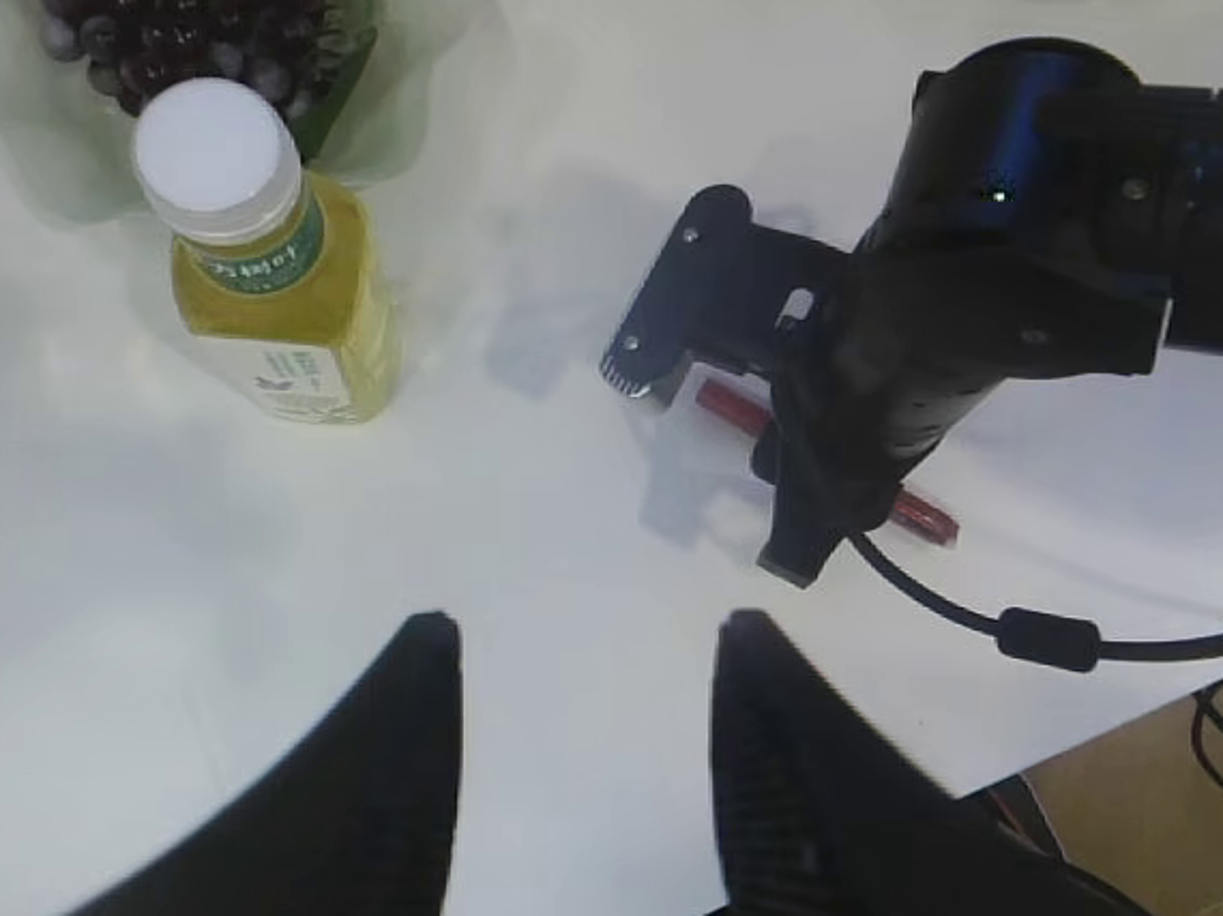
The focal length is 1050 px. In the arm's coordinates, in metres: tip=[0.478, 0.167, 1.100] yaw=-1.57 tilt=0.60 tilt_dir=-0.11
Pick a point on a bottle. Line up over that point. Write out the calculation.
Bottle: pixel (280, 297)
Where the gripper would land: (519, 657)
Error right in the image ≈ -0.080 m
Error up in the image ≈ 0.111 m
Image right, in the arm's axes = (cos(yaw), sin(yaw)) = (cos(-1.57), sin(-1.57)) = (0.001, -1.000)
Image up, in the arm's axes = (-sin(yaw), cos(yaw)) = (1.000, 0.001)
Move = error right × image right + error up × image up = -0.080 × (0.001, -1.000) + 0.111 × (1.000, 0.001) = (0.111, 0.080) m
Goal = tip + move = (0.478, 0.167) + (0.111, 0.080) = (0.589, 0.247) m
Length of the move = √(0.111² + 0.080²) = 0.137 m
Lined up before moving (within 0.02 m)? 0.137 ≥ 0.02, so no
